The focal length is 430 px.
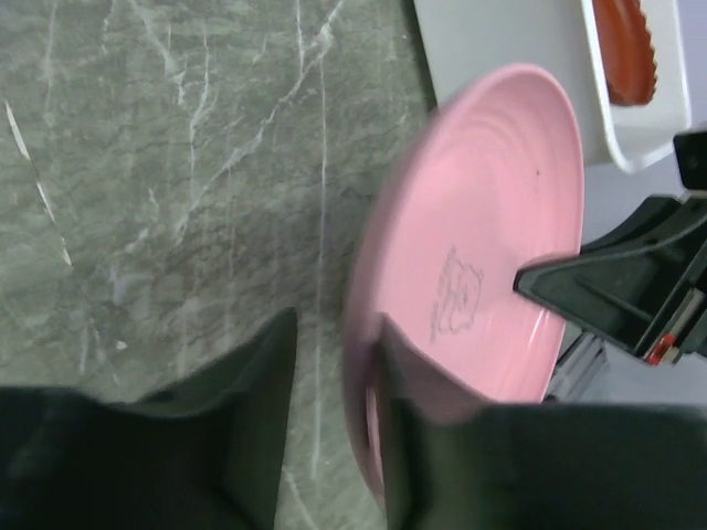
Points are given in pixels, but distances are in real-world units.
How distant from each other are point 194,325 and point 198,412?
0.742ft

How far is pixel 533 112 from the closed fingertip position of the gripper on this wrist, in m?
0.13

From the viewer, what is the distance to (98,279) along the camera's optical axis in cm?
23.8

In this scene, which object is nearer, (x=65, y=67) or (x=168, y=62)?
(x=65, y=67)

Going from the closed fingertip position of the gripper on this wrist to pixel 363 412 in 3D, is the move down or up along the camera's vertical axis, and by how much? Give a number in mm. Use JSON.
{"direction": "down", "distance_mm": 25}

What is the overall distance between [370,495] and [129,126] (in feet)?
1.09

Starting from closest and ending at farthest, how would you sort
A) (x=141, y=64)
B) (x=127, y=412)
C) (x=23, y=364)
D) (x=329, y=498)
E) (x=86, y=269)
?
(x=127, y=412)
(x=23, y=364)
(x=86, y=269)
(x=141, y=64)
(x=329, y=498)

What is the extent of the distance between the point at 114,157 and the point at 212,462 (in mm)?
240

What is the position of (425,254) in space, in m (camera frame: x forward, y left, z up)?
(0.177, -0.030, 0.005)

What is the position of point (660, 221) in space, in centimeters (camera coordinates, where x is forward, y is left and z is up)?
(26.5, -19.1, 2.9)

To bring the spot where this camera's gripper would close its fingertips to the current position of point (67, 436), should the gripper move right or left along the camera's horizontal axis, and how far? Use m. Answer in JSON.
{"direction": "left", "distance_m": 0.016}

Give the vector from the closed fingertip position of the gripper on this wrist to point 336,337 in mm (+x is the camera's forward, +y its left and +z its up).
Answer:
(197, 7, -38)

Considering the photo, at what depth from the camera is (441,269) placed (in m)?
0.19

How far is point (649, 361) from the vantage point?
248 mm

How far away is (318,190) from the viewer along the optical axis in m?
0.34

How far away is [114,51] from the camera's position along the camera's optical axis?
24.9 cm

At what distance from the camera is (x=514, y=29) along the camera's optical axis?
1.083ft

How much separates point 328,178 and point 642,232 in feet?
0.73

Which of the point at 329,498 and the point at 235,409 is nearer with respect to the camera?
the point at 235,409

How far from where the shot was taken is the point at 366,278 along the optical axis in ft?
0.39

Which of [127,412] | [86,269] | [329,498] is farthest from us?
[329,498]

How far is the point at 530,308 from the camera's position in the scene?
265mm

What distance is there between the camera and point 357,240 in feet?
1.20

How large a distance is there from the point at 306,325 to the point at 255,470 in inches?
9.81

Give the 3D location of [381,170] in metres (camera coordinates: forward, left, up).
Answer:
(0.390, -0.027, 0.088)

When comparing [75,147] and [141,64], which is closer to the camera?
[75,147]

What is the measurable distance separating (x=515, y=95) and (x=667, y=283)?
155 millimetres
